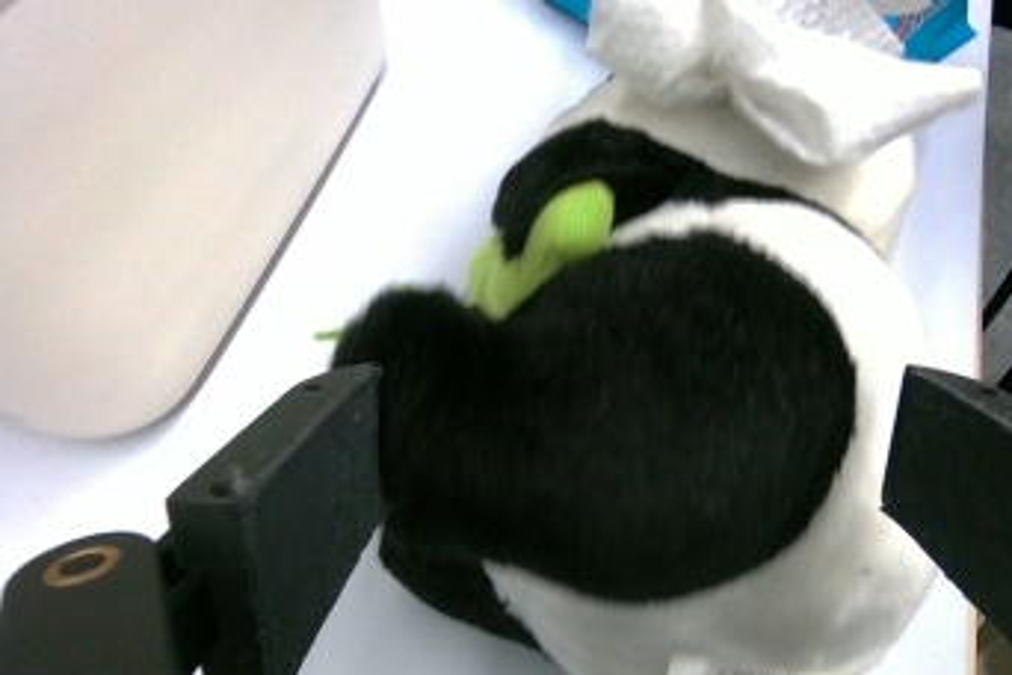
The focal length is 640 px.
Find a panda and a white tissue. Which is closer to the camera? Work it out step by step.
Panda: at (764, 321), depth ≈ 11.0 cm
White tissue: at (794, 57), depth ≈ 13.5 cm
Compare the depths: 11.0 < 13.5
Closer: panda
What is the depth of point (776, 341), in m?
0.109
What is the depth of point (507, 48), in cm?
35.3
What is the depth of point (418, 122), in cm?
32.4
